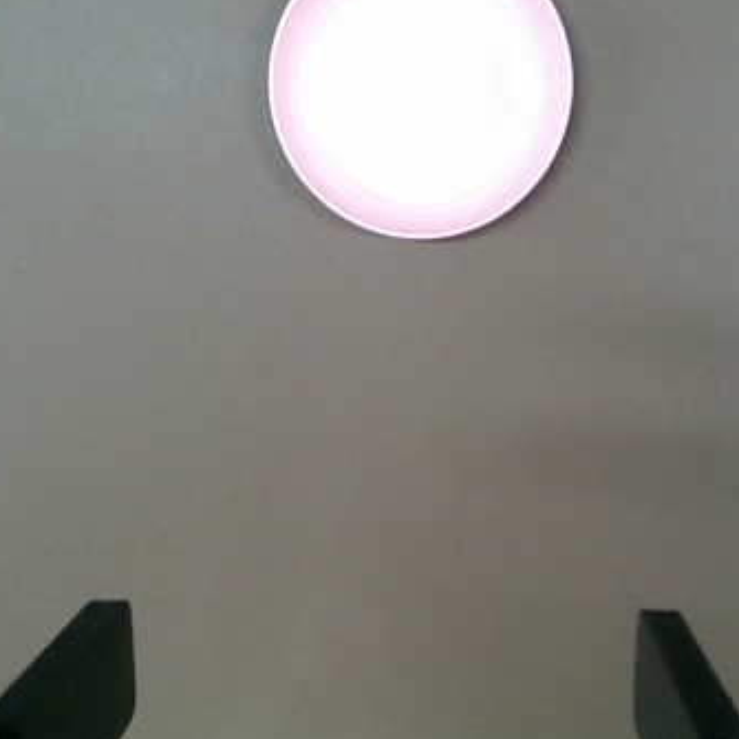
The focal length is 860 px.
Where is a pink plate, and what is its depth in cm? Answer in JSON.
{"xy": [420, 51], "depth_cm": 56.5}
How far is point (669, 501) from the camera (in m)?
0.63
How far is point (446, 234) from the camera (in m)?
0.57
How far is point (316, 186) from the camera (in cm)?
56.8
